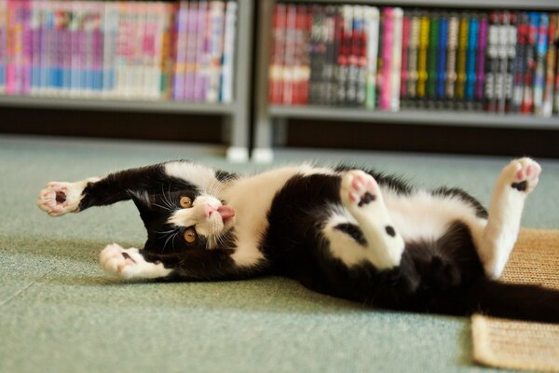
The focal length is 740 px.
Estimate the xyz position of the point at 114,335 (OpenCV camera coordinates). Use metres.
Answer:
(-0.19, 0.17, 0.86)

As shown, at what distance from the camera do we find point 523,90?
2.65 meters

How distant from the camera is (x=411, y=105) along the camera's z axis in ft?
8.84

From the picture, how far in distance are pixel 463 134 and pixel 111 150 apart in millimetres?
1426

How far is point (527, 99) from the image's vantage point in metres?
2.66

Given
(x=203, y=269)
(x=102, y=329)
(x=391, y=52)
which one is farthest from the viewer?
(x=391, y=52)

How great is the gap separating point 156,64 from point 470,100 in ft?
3.80

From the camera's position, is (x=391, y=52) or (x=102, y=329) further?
(x=391, y=52)

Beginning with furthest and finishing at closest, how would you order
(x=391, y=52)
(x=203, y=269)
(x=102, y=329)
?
1. (x=391, y=52)
2. (x=203, y=269)
3. (x=102, y=329)

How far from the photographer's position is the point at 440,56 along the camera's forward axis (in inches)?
105

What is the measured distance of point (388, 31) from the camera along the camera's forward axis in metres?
2.67

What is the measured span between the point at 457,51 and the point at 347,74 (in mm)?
403

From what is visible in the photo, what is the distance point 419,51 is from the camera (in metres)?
2.68

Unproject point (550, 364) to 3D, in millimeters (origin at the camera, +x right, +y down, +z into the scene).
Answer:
(292, 192, 801)

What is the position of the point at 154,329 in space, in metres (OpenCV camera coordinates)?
(-0.15, 0.17, 0.88)

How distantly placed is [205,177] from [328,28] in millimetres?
1506

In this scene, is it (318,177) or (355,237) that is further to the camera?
(318,177)

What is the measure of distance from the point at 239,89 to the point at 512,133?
3.79 ft

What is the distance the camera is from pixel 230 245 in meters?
1.16

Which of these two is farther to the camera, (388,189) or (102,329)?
(388,189)

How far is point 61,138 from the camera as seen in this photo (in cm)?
311

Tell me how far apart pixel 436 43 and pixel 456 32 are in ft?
0.27

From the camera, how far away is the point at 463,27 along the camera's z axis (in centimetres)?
266
